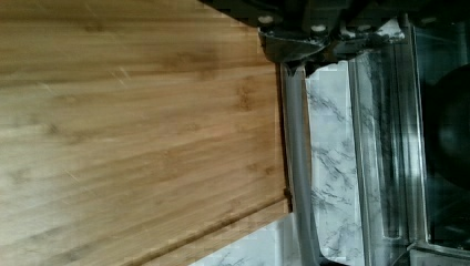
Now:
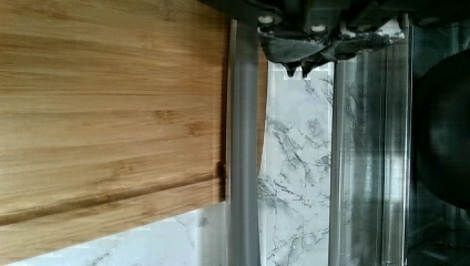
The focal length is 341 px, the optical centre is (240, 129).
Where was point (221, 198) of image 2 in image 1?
[289, 210]
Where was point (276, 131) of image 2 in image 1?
[319, 155]
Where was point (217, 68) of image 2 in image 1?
[277, 129]
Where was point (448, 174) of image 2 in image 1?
[458, 167]
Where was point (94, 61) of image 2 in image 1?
[214, 147]
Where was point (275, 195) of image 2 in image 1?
[324, 200]
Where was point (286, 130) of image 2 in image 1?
[326, 152]
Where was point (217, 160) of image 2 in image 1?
[284, 187]
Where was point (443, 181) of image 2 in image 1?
[455, 172]
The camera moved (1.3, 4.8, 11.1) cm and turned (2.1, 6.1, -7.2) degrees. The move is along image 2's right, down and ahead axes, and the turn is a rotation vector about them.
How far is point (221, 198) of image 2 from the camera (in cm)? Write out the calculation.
In image 1: (289, 210)
Lens distortion: small
Without the rotation = (289, 210) rotated by (-2.1, -6.1, 7.2) degrees = (241, 226)
Shift in y = 226 - 198 = 28 px
Pixels from centre = 226 - 129 = 97 px
Depth = (focal length * move down - pixels from centre * move ahead) / shift = (341 * 4.8 - 97 * 11.1) / 28 = (1636.8 - 1076.7) / 28 = 560.1 / 28 = 20.0 cm
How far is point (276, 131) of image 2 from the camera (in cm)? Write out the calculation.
In image 1: (319, 155)
Lens distortion: small
Without the rotation = (319, 155) rotated by (-2.1, -6.1, 7.2) degrees = (277, 174)
Shift in y = 174 - 131 = 43 px
Pixels from centre = 174 - 129 = 45 px
Depth = (focal length * move down - pixels from centre * move ahead) / shift = (341 * 4.8 - 45 * 11.1) / 43 = (1636.8 - 499.5) / 43 = 1137.3 / 43 = 26.4 cm
